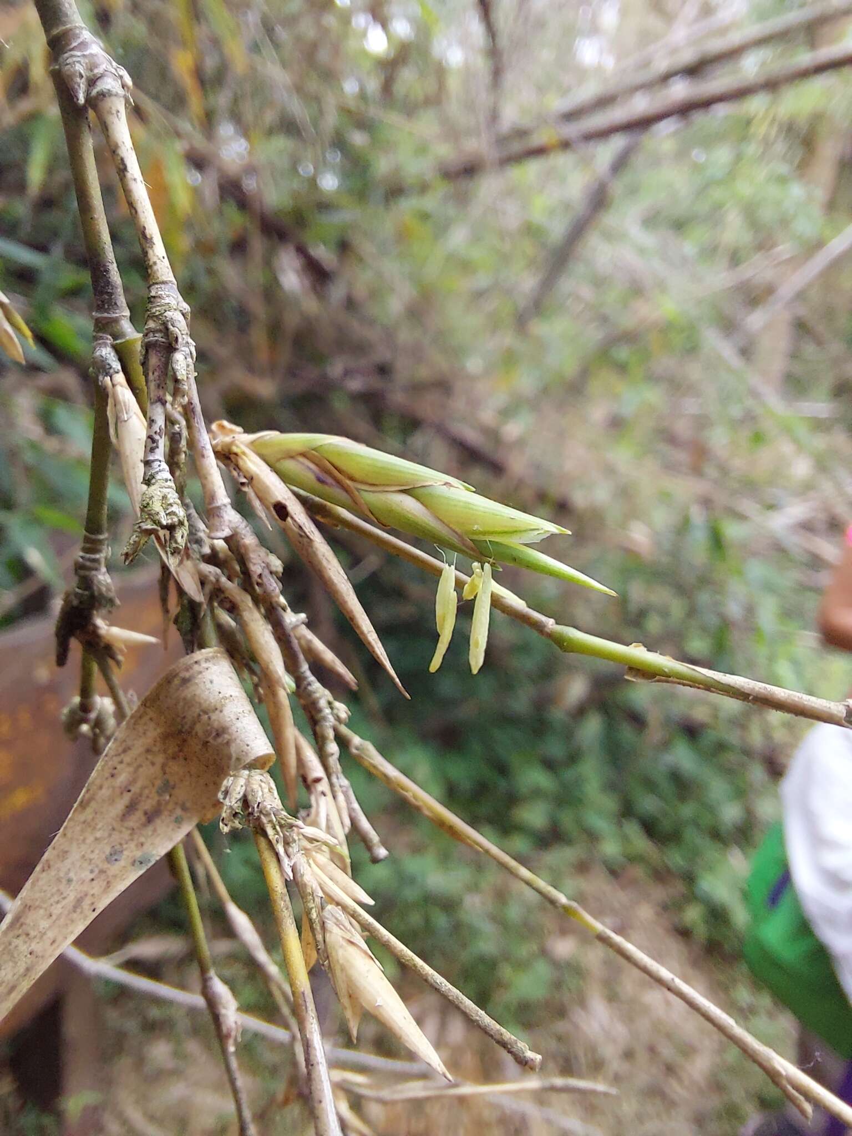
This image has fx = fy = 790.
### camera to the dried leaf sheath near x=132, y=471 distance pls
About 81 mm

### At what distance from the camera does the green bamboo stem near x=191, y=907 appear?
About 104 mm

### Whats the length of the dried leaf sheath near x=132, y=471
About 24 mm

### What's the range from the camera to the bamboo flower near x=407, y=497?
About 77 mm

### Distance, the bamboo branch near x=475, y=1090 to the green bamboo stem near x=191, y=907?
About 58 mm

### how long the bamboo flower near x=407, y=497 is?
About 42 mm

